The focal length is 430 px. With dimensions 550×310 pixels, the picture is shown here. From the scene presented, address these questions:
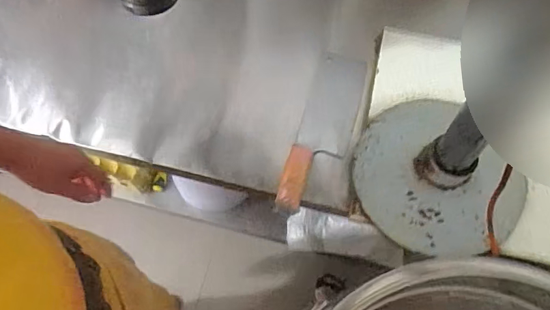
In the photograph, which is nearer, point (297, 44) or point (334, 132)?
point (334, 132)

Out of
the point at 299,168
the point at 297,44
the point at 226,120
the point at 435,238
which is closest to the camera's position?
the point at 435,238

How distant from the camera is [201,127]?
71.5cm

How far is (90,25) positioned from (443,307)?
0.80m

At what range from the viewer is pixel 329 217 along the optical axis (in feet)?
3.62

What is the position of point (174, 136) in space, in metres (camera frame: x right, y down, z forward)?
(-0.163, -0.029, 0.701)

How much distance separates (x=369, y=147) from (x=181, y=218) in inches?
29.54

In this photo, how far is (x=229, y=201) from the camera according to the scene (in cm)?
110.8

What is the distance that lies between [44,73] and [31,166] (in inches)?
10.11

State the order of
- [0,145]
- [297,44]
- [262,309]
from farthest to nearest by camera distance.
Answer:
[262,309] > [297,44] > [0,145]

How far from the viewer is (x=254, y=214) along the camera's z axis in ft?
3.67

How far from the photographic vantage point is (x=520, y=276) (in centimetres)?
52.8

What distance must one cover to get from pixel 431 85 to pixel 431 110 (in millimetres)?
62

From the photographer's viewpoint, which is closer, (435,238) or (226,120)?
(435,238)

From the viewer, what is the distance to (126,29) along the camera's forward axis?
756 millimetres

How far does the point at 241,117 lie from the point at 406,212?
30.1 centimetres

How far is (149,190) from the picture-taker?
46.54 inches

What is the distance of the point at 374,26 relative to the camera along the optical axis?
0.81 meters

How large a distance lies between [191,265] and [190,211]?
19.1 cm

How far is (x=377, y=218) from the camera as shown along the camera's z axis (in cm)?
58.2

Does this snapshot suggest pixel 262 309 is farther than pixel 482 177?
Yes

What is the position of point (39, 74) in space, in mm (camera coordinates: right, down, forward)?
(-374, -128, 687)

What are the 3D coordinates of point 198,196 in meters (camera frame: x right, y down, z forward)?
(-0.200, 0.109, 1.127)
